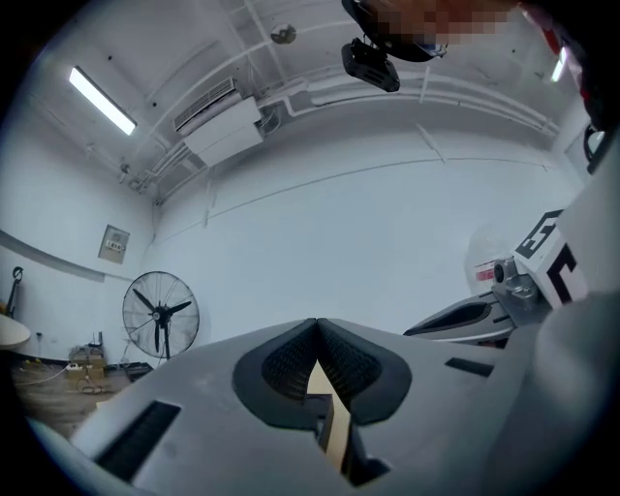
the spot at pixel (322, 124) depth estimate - 1519 millimetres
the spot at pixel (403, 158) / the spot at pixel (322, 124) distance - 1114 millimetres
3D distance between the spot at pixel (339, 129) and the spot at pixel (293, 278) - 1698 millimetres
